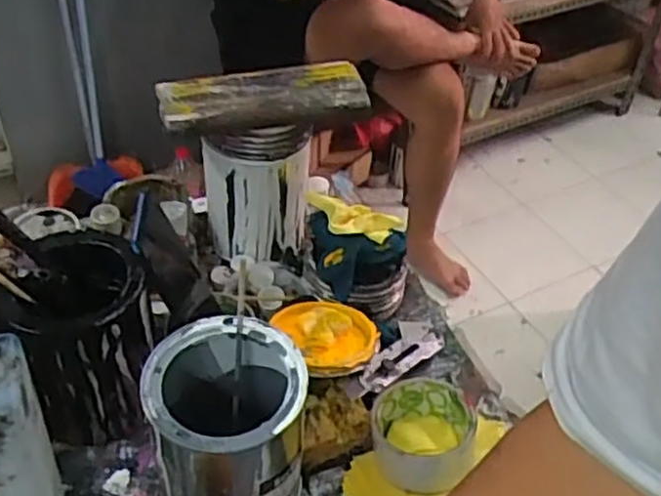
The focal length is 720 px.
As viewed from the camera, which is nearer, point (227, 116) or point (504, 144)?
point (227, 116)

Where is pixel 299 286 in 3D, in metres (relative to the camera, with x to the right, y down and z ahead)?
(-0.032, 0.040, 0.746)

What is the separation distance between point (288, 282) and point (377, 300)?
9.6cm

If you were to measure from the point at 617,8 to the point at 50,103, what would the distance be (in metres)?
1.78

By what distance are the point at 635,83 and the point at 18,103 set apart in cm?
208.6

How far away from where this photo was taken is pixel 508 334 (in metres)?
1.82

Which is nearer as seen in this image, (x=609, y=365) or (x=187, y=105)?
(x=609, y=365)

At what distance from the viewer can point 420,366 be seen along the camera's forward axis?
0.69 meters

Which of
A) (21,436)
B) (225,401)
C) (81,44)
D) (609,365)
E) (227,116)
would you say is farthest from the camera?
(81,44)

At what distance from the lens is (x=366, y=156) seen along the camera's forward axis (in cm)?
214.0

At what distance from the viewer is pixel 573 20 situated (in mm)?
2256

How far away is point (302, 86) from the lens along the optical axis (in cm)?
70.5

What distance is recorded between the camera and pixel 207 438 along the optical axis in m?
0.46

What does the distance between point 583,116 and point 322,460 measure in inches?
87.69

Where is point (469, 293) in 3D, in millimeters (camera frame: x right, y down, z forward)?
(366, 120, 1909)

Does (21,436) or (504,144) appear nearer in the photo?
(21,436)

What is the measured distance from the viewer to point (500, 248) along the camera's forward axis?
2.15 m

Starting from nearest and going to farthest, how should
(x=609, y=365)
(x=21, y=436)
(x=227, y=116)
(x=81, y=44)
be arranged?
(x=609, y=365), (x=21, y=436), (x=227, y=116), (x=81, y=44)

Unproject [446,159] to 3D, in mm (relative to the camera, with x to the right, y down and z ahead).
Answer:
(290, -221, 1809)

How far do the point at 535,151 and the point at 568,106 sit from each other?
0.825 ft

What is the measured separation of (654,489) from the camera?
1.076ft

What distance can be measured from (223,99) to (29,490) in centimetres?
38.7

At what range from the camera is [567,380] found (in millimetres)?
349
